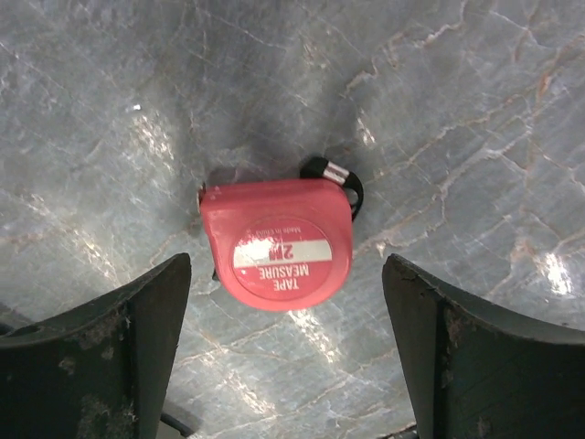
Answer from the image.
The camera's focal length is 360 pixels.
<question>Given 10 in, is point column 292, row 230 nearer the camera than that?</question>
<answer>yes</answer>
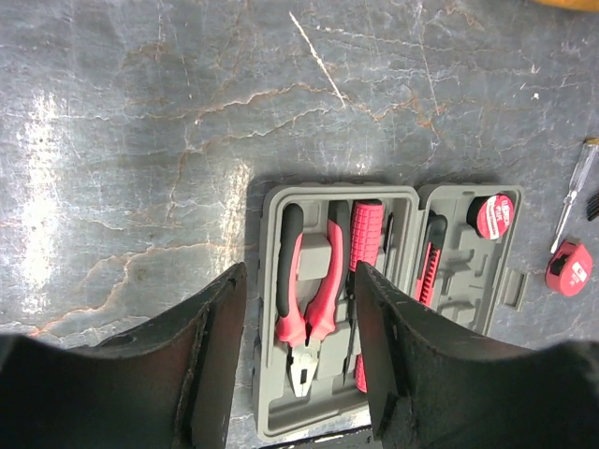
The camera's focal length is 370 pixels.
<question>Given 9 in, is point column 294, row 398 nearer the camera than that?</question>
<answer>no</answer>
